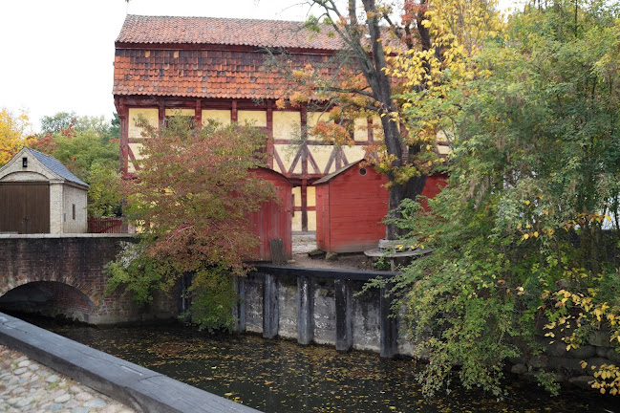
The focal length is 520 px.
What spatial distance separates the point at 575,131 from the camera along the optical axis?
6828 millimetres

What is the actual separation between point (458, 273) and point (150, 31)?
655 inches

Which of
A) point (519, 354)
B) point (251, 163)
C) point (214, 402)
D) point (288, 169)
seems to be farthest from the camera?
point (288, 169)

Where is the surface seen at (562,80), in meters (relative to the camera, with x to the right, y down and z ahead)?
(3.47, -1.73, 7.14)

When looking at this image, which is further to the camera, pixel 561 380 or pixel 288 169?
pixel 288 169

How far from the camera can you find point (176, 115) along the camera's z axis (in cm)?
1681

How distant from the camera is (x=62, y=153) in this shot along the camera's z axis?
1238 inches

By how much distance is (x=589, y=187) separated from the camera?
697 cm

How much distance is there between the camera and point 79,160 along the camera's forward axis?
98.9 ft

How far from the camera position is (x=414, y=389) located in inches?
353

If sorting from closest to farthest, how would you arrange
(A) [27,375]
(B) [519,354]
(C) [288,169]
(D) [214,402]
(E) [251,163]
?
1. (D) [214,402]
2. (A) [27,375]
3. (B) [519,354]
4. (E) [251,163]
5. (C) [288,169]

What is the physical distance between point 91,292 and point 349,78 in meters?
9.05

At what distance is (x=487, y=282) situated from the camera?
7.91 meters

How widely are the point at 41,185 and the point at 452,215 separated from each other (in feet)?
43.1

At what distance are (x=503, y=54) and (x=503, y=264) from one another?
10.4 feet

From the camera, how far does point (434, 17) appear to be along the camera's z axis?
11508mm

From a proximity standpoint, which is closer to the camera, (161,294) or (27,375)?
(27,375)

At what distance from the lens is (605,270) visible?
7344 millimetres

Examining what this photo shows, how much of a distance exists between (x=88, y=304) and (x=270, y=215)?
223 inches

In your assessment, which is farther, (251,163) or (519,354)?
(251,163)

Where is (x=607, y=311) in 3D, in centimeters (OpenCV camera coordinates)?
(395, 139, 691)

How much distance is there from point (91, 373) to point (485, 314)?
18.4ft

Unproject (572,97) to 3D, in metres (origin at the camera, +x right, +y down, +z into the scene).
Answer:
(3.53, -1.46, 6.99)
